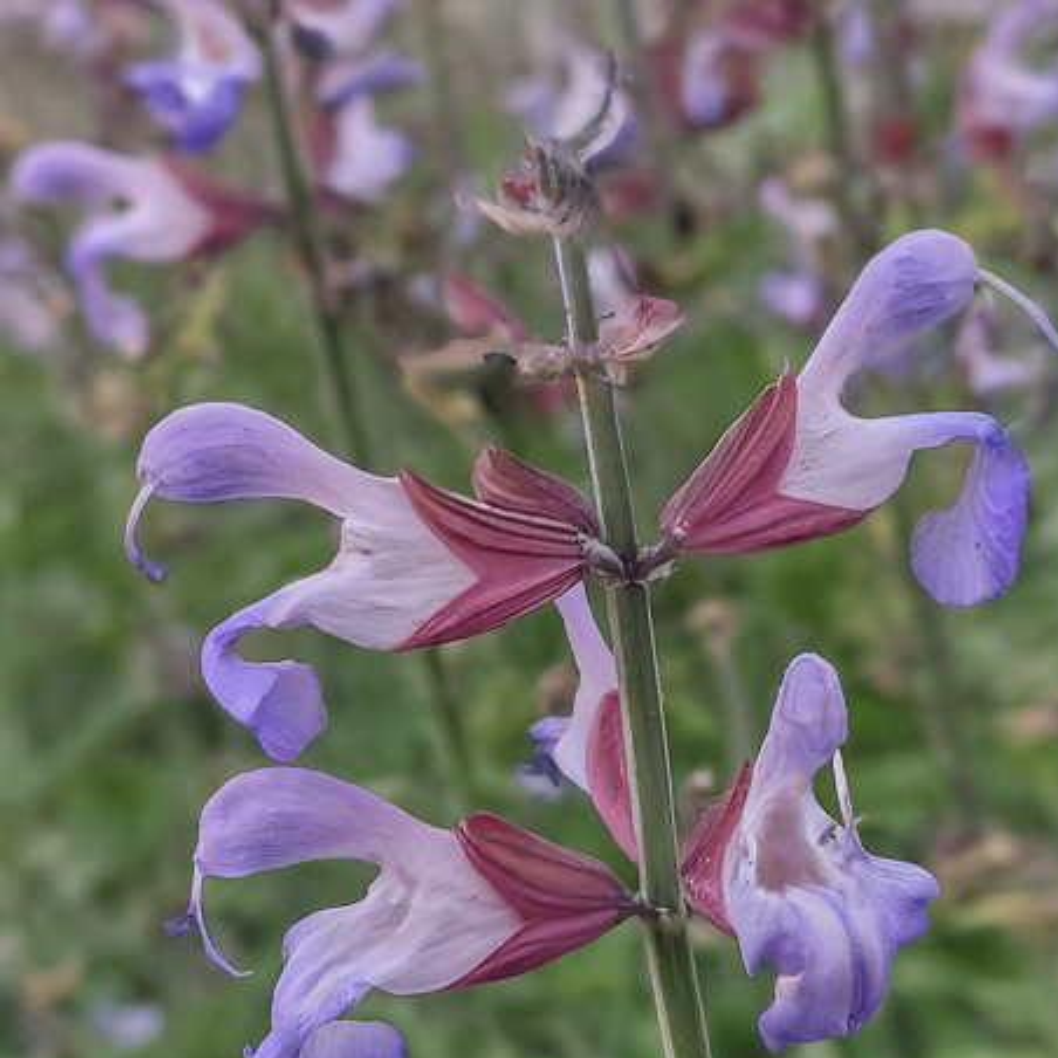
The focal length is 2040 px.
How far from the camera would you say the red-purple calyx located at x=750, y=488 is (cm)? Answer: The camera is 12.2 cm from the red-purple calyx located at x=750, y=488.
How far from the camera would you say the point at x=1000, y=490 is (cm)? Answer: The camera is 12.0 cm from the point at x=1000, y=490.
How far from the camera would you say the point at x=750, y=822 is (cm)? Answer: The camera is 11.9 cm from the point at x=750, y=822.
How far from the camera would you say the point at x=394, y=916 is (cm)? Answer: The camera is 12.6 cm from the point at x=394, y=916.
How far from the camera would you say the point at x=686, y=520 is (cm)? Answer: The camera is 12.2 cm from the point at x=686, y=520.
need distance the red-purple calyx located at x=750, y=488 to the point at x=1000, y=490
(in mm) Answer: About 15 mm apart.
